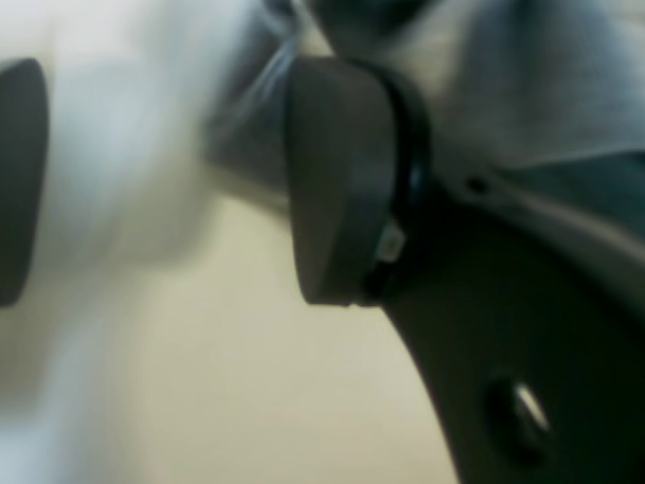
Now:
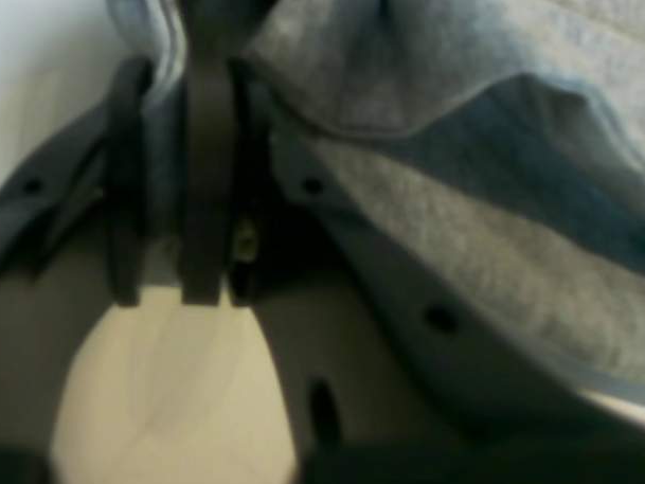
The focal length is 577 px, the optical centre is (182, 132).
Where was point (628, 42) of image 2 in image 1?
out of view
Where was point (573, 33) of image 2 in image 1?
out of view
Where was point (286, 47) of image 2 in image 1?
[434, 60]
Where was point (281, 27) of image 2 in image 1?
[431, 42]
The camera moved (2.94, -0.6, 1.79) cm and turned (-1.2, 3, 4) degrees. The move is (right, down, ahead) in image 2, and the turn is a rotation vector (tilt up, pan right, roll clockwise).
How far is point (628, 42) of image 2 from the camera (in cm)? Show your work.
In image 1: out of view, so can't triangulate
Depth by eye ≈ 15.3 cm
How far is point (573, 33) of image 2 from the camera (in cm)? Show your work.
In image 1: out of view, so can't triangulate
Depth by eye ≈ 14.9 cm
